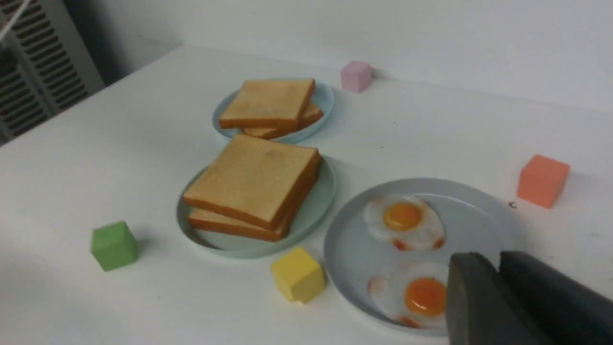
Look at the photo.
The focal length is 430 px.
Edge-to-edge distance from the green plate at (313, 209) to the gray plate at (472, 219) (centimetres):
2.0
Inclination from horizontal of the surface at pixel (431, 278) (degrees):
11
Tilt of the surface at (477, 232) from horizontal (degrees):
1
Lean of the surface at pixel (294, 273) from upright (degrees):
87
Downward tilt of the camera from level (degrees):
38
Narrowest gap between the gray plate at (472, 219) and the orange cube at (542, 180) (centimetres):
2.9
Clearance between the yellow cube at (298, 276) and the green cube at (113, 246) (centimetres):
17.2
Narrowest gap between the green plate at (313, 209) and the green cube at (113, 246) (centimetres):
4.8
